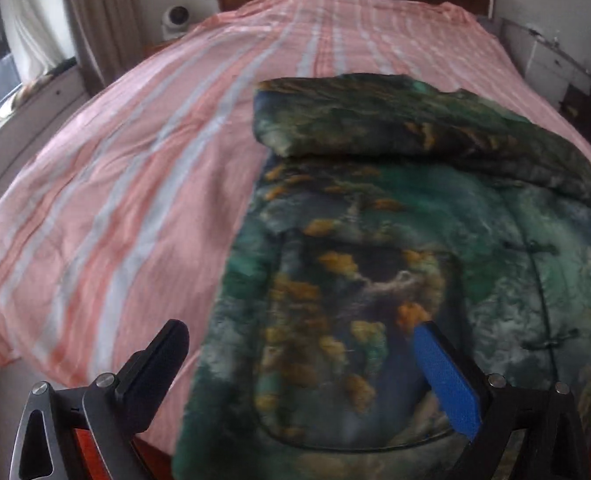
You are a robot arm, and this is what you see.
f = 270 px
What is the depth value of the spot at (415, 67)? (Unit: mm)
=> 512 mm.
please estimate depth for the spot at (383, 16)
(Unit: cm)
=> 93 cm.
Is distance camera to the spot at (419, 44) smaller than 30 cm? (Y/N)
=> N.
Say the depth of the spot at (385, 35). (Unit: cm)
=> 76 cm.
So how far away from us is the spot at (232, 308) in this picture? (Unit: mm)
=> 154 mm.
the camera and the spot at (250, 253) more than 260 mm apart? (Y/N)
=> N.
